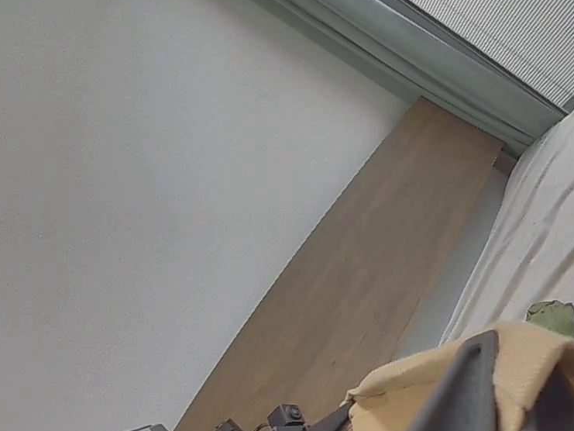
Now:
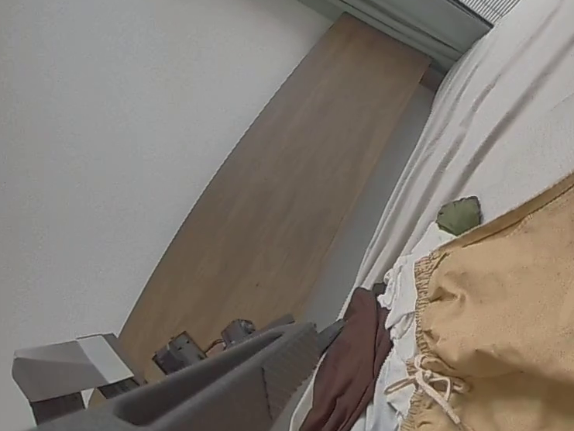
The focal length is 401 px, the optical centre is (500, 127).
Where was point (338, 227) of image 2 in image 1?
[414, 309]
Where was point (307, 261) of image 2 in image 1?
[383, 342]
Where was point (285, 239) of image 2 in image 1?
[362, 319]
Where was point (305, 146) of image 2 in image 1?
[384, 229]
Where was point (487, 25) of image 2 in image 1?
[558, 111]
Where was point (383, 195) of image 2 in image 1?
[456, 278]
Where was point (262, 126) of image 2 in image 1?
[343, 207]
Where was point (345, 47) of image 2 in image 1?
[421, 131]
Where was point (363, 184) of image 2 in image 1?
[439, 267]
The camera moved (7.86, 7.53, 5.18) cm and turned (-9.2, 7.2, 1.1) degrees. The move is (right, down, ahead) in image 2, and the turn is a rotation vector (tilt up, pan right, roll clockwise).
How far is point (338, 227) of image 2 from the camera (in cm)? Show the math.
In image 1: (414, 309)
Lens distortion: too large to triangulate
Estimated depth ≈ 109.0 cm
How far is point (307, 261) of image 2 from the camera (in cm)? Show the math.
In image 1: (383, 342)
Lens distortion: too large to triangulate
Estimated depth ≈ 100.4 cm
